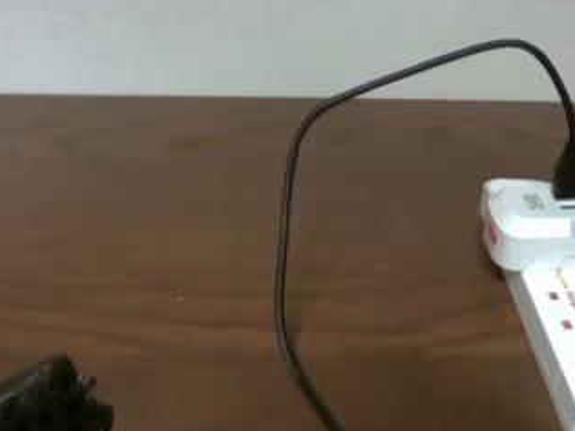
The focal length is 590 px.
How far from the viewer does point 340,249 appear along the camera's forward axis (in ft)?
1.291

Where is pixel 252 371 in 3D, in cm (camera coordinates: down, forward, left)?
(8.0, 31.4, 1.7)

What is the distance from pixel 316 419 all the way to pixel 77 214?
25.0cm

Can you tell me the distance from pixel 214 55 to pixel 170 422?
1.348ft

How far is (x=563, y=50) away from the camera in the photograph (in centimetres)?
57.8

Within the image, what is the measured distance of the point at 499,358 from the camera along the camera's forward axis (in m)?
0.306

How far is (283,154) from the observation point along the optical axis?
1.671ft

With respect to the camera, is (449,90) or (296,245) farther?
(449,90)

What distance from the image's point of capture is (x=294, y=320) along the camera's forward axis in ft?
1.124

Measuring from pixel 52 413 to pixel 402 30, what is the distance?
554mm

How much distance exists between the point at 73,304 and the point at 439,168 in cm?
28.2

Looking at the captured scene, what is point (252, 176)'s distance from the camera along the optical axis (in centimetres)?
47.9

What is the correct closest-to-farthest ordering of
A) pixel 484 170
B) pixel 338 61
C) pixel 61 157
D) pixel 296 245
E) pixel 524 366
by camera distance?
pixel 524 366 → pixel 296 245 → pixel 484 170 → pixel 61 157 → pixel 338 61

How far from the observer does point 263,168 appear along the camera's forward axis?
0.490 m

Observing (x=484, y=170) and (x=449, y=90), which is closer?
(x=484, y=170)

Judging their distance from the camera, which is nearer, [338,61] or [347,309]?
[347,309]

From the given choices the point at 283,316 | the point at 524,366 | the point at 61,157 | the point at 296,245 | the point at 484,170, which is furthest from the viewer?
the point at 61,157

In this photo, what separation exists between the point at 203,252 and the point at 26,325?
10.8cm

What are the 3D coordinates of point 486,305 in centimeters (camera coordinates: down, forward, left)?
(5.3, 33.9, -11.8)

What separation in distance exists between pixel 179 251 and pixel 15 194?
15.8cm

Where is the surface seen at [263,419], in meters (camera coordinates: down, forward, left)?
(0.096, 0.289, 0.010)

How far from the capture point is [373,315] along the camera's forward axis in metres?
0.341

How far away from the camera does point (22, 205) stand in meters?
0.462
